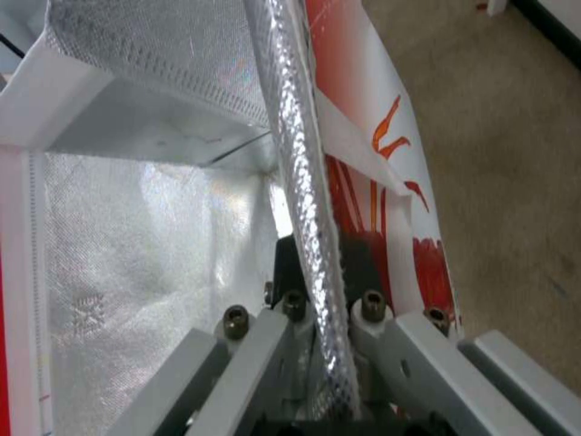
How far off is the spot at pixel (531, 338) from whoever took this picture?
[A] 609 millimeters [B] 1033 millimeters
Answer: A
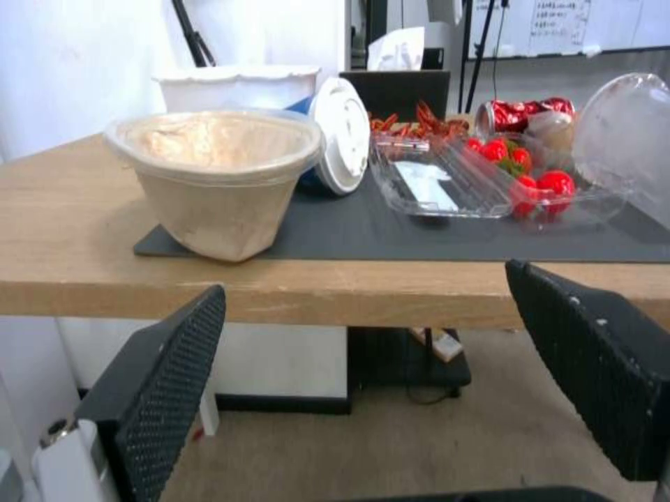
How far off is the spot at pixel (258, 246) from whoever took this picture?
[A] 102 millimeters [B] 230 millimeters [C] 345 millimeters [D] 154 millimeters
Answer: B
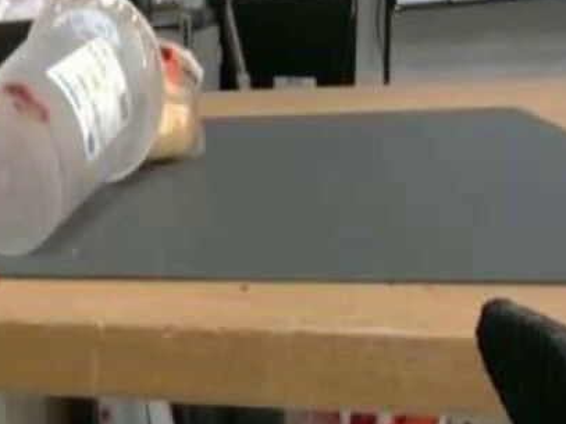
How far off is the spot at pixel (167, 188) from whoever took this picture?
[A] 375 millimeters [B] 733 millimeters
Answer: A
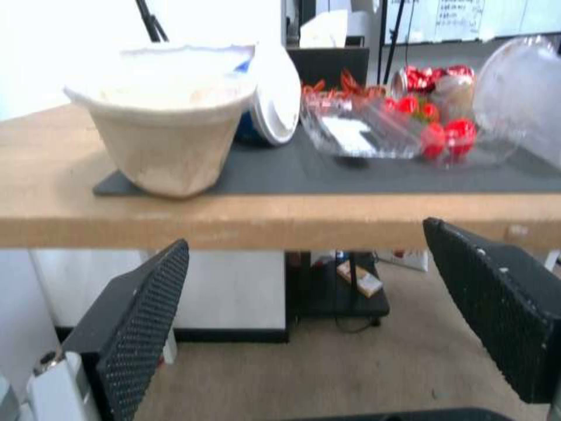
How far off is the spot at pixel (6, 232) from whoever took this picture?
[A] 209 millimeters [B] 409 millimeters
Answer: A
